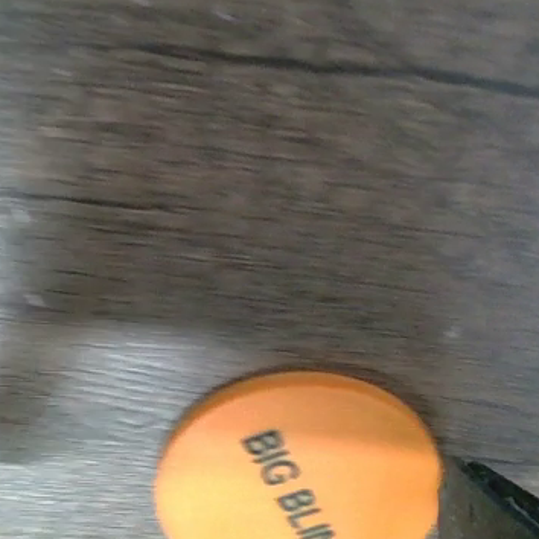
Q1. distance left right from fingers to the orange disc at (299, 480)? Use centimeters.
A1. Approximately 1.5 centimeters to the right.

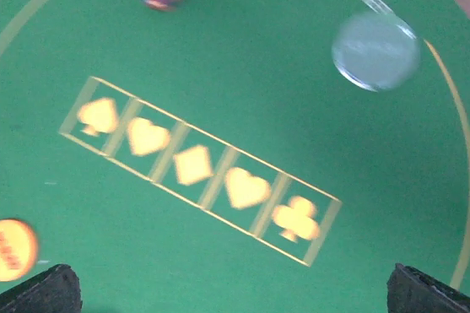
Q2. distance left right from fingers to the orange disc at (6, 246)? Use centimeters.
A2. Approximately 18.5 centimeters to the left.

